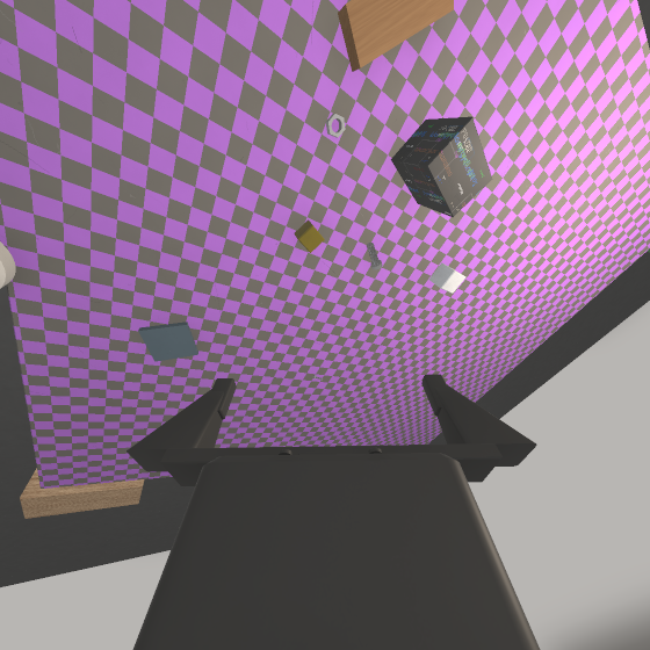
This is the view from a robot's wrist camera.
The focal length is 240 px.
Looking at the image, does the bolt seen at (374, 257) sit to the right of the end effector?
yep
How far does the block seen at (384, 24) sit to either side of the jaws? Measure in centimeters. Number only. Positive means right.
5.7
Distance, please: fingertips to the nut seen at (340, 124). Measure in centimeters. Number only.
30.7
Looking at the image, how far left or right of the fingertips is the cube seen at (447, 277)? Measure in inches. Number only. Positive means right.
8.9
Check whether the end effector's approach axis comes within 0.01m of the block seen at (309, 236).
nope
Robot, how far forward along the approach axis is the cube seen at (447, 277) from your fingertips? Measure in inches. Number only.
12.6
